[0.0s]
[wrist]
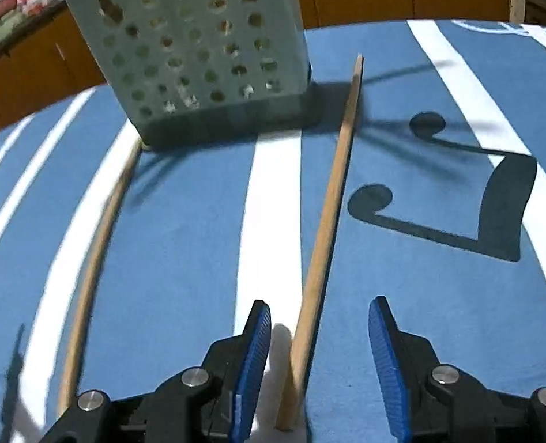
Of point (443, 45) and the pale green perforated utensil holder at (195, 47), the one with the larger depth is point (443, 45).
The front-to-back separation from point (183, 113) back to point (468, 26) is 5.8 centimeters.
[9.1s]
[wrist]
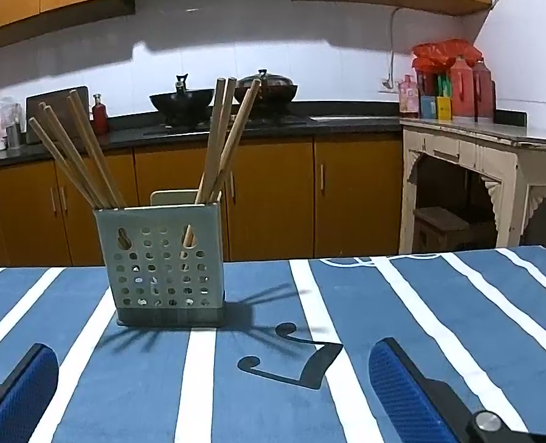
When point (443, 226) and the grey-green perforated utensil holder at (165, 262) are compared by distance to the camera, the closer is the grey-green perforated utensil holder at (165, 262).
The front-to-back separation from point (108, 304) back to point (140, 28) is 141.3 centimeters.
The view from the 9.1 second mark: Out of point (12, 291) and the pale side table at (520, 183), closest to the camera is point (12, 291).
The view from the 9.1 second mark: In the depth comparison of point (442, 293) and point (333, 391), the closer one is point (333, 391).
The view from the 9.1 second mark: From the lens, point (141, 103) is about 199.1 centimeters away.
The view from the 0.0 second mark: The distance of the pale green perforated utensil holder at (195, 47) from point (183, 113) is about 5.1 centimeters.
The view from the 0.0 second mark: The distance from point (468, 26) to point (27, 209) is 45.4 centimeters.
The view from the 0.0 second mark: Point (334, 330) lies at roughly 13.1 centimeters from the camera.
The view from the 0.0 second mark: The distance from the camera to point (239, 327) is 14.2 centimeters.
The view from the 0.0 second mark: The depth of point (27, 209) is 25.7 centimeters.
